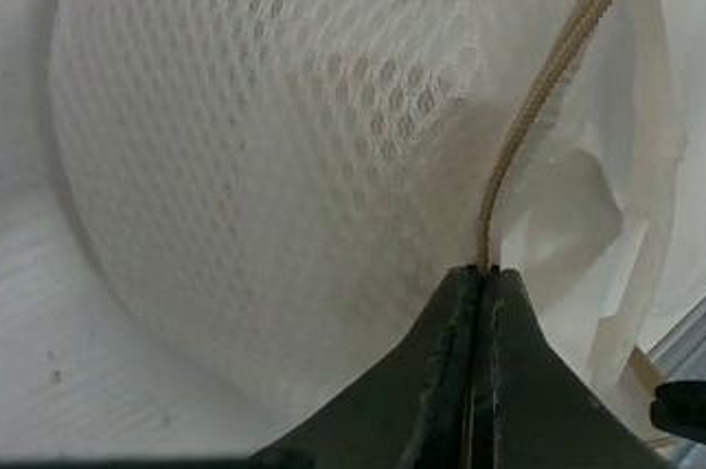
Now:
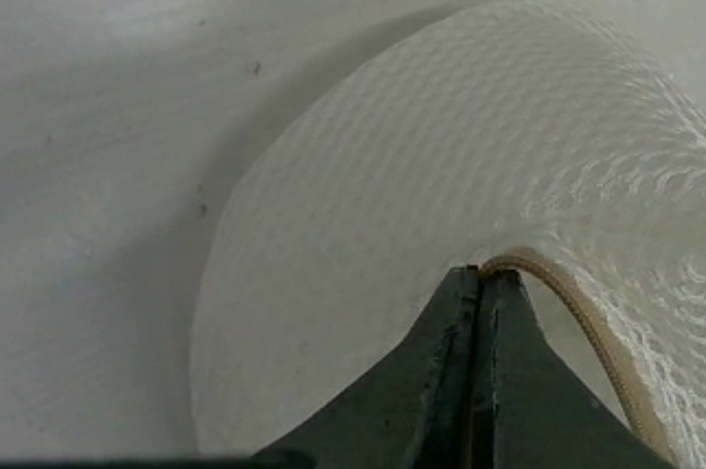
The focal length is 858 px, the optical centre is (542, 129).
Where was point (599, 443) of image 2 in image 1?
on the gripper
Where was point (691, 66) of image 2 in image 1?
hidden
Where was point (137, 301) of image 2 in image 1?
out of view
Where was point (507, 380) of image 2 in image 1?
on the gripper
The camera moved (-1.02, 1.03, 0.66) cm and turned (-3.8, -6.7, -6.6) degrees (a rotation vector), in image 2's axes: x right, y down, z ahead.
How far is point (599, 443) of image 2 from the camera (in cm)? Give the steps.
Same point in image 1: it moves with the camera, so can't triangulate
Depth by eye ≈ 7.6 cm
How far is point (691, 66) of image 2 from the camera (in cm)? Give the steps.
Same point in image 1: hidden, so can't triangulate
Depth by eye ≈ 31.0 cm
